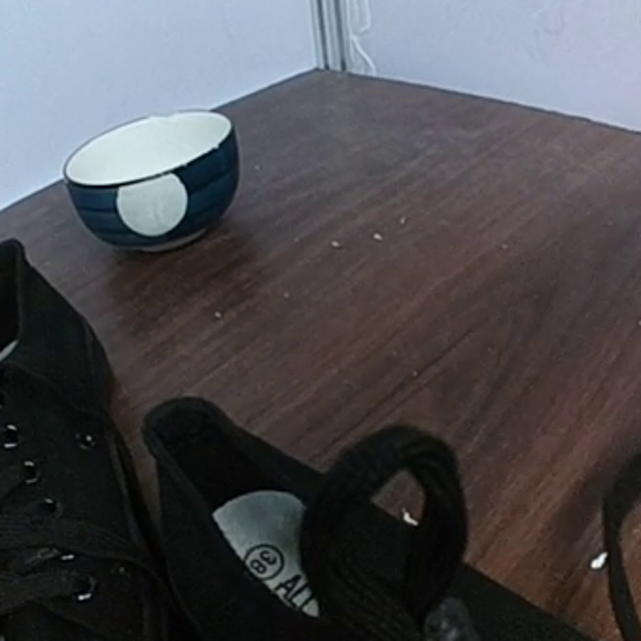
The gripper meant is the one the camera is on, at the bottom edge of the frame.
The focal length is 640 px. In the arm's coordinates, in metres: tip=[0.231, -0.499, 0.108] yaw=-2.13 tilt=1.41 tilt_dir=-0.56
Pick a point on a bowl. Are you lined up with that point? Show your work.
Bowl: pixel (152, 184)
Going straight down, the gripper lands at: (420, 627)
Gap right in the picture ~ -0.148 m
Gap up in the picture ~ 0.257 m
Picture right, in the arm's axes = (cos(yaw), sin(yaw)) = (cos(-2.13), sin(-2.13)) = (-0.531, -0.848)
Picture up, in the arm's axes = (-sin(yaw), cos(yaw)) = (0.848, -0.531)
Move = gap right * picture right + gap up * picture up = -0.148 * (-0.531, -0.848) + 0.257 * (0.848, -0.531) = (0.297, -0.011) m
Goal = tip + move = (0.231, -0.499) + (0.297, -0.011) = (0.528, -0.510) m
Distance to move = sqrt(0.297**2 + (-0.011)**2) = 0.297 m
Lined up (within 0.02 m)? 0.297 >= 0.02, so no
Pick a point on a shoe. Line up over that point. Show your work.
Shoe: pixel (42, 583)
Going straight down, the gripper lands at: (420, 627)
Gap right in the picture ~ -0.107 m
Gap up in the picture ~ 0.027 m
Picture right, in the arm's axes = (cos(yaw), sin(yaw)) = (cos(-2.13), sin(-2.13)) = (-0.531, -0.848)
Picture up, in the arm's axes = (-sin(yaw), cos(yaw)) = (0.848, -0.531)
Move = gap right * picture right + gap up * picture up = -0.107 * (-0.531, -0.848) + 0.027 * (0.848, -0.531) = (0.080, 0.076) m
Goal = tip + move = (0.231, -0.499) + (0.080, 0.076) = (0.311, -0.423) m
Distance to move = sqrt(0.080**2 + 0.076**2) = 0.110 m
Already lined up (within 0.02 m)? 0.110 >= 0.02, so no
